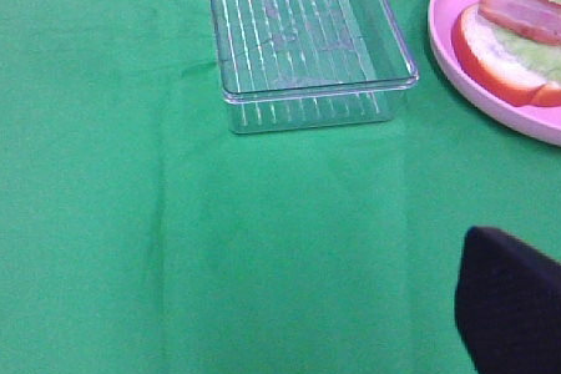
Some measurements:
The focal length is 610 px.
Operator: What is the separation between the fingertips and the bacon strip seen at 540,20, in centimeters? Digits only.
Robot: 43.7
